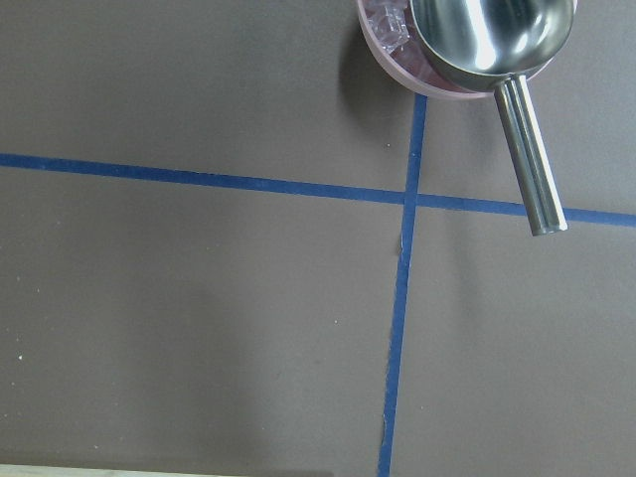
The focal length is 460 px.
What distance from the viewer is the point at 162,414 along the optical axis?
14.36 inches

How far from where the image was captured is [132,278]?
36.0 centimetres

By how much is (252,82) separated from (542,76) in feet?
0.771

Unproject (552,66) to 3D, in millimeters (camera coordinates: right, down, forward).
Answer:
(191, -140, 375)

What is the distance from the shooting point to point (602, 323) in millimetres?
383

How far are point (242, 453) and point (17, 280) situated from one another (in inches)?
8.78

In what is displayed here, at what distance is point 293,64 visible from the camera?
363mm

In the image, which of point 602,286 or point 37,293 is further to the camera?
point 602,286

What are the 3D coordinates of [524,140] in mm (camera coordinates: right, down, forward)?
(119, -56, 267)

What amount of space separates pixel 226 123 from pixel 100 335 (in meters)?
0.193

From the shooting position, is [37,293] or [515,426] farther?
[515,426]

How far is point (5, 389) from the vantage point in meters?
0.357

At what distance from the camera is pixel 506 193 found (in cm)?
37.6

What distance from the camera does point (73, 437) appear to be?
36.1 cm

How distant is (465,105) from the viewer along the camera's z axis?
1.221 ft

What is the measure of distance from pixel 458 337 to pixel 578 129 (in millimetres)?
198

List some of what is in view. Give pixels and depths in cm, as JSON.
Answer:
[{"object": "metal scoop", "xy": [467, 40], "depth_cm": 28.4}]
